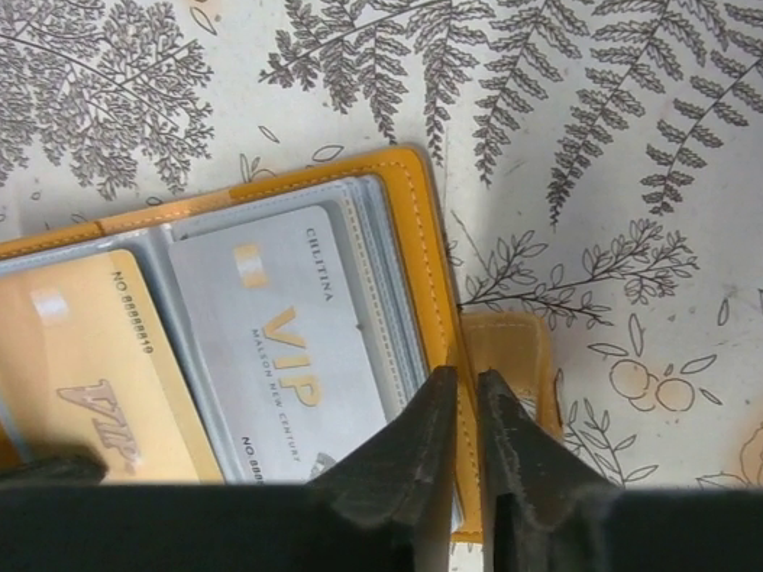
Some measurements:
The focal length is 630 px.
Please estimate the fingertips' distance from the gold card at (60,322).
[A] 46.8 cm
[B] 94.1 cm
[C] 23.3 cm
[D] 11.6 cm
D
